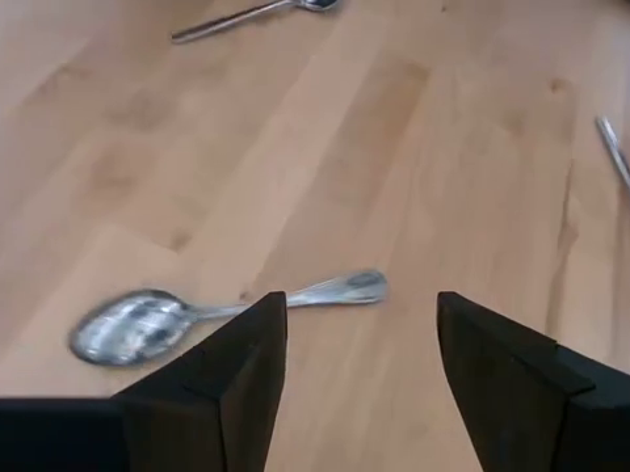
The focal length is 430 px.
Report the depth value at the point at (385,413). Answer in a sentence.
The point at (385,413) appears at a camera distance of 9.5 inches.
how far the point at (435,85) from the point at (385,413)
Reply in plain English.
Straight-line distance, the point at (435,85) to the point at (385,413): 10.8 inches.
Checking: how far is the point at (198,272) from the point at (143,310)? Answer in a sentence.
The point at (198,272) and the point at (143,310) sit about 1.5 inches from each other.
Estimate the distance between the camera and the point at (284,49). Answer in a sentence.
From the lens, the point at (284,49) is about 13.8 inches away.
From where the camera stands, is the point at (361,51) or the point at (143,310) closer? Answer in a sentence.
Of the point at (361,51) and the point at (143,310), the lower depth value goes to the point at (143,310).
